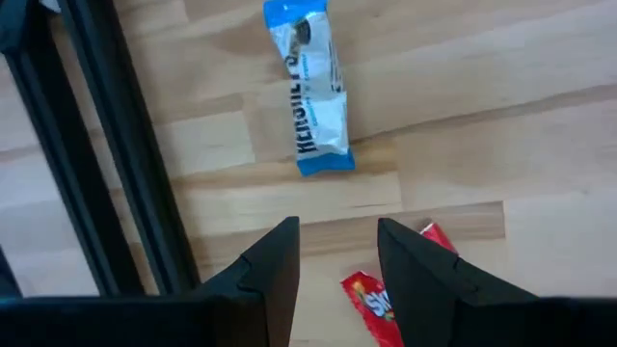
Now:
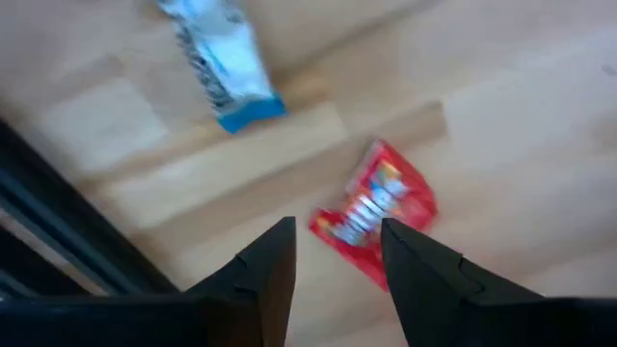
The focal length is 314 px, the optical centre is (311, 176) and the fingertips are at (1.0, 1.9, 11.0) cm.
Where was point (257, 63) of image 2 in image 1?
[343, 124]
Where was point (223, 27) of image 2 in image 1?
[327, 91]
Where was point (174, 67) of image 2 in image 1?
[281, 113]
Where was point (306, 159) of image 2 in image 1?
[359, 218]
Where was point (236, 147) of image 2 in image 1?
[302, 190]
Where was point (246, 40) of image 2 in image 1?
[340, 106]
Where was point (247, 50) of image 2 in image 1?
[338, 113]
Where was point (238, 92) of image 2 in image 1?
[321, 143]
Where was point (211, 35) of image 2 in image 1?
[316, 95]
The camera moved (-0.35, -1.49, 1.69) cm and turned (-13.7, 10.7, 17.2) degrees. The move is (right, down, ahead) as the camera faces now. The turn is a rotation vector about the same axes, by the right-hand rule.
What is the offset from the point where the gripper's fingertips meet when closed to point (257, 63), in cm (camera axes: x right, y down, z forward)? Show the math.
Same point in image 1: (343, 124)
Lens distortion: small
Without the rotation = (343, 124) rotated by (13.7, -10.7, -17.2) degrees = (255, 44)
Parallax in y = 44 - 63 = -19 px
Pixels from centre = 44 - 176 = -132 px
Depth = (focal length × move down - pixels from centre × move ahead) / parallax = (314 × (-1.49) - (-132) × 1.69) / (-19) = (-467.86 - (-223.08)) / (-19) = -244.78 / (-19) = 12.9 cm
Right of the camera = (x - centre x) × depth / focal length = (257 - 311) × 12.9 / 314 = -2.2 cm
Down from the camera = (y - centre y) × depth / focal length = (63 - 176) × 12.9 / 314 = -4.6 cm
Offset = (right, down, depth) - fingertips = (-2.2, -4.6, 12.9) - (1.0, 1.9, 11.0) = (-3.2, -6.5, 1.9) cm
Would the fingertips close on that exact spot? no
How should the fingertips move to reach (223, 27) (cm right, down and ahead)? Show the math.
Same point in image 1: (327, 91)
Lens distortion: small, but the shift is too small to rely on once the turn is undone
Estimated depth ≈ 12.3 cm
Right of the camera = (x - centre x) × depth / focal length = (223 - 311) × 12.3 / 314 = -3.4 cm
Down from the camera = (y - centre y) × depth / focal length = (27 - 176) × 12.3 / 314 = -5.8 cm
Offset = (right, down, depth) - fingertips = (-3.4, -5.8, 12.3) - (1.0, 1.9, 11.0) = (-4.4, -7.7, 1.3) cm
Would the fingertips close on that exact spot? no
